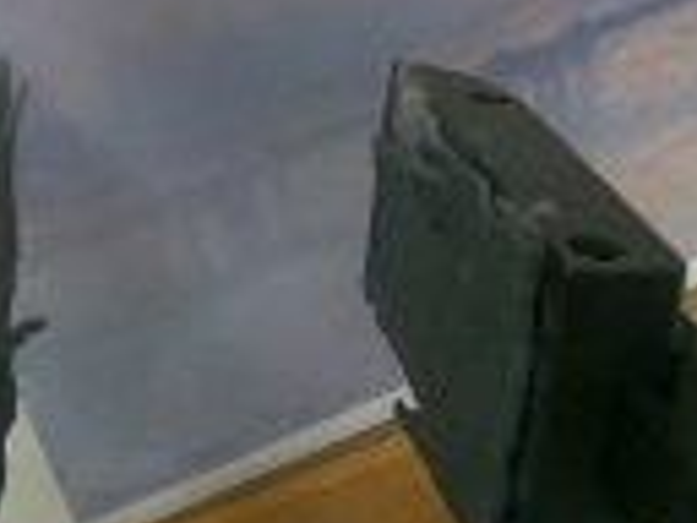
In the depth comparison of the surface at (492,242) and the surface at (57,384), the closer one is the surface at (492,242).
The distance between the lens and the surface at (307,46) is 118 millimetres.
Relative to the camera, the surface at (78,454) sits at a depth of 142 millimetres.
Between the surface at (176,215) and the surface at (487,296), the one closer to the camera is the surface at (487,296).
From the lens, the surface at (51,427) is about 137 millimetres away.
